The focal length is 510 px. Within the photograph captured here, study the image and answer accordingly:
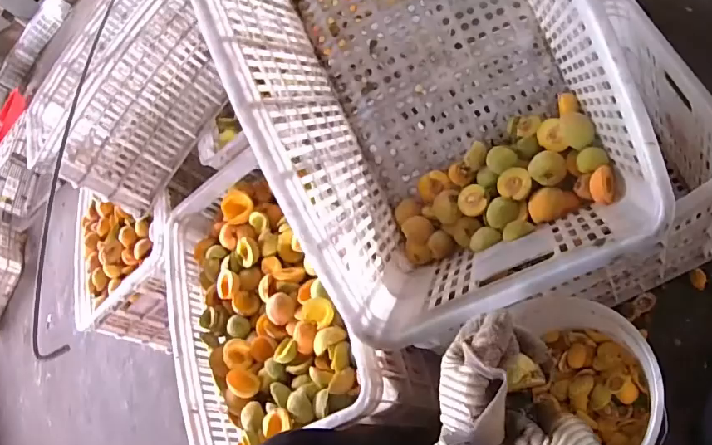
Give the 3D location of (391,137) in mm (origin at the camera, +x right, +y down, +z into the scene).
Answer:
(50, -128, 767)

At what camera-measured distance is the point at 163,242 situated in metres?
0.963

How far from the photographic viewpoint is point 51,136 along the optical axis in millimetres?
815

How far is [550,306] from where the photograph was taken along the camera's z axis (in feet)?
1.922

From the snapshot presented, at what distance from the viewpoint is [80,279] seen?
44.76 inches

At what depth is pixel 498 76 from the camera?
27.85 inches

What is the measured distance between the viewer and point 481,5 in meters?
0.685

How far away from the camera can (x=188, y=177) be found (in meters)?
1.175

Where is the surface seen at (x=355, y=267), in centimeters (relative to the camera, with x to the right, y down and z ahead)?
(-0.1, 5.2, 59.8)

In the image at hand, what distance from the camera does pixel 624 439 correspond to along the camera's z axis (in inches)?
22.98

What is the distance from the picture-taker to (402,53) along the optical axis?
726 millimetres
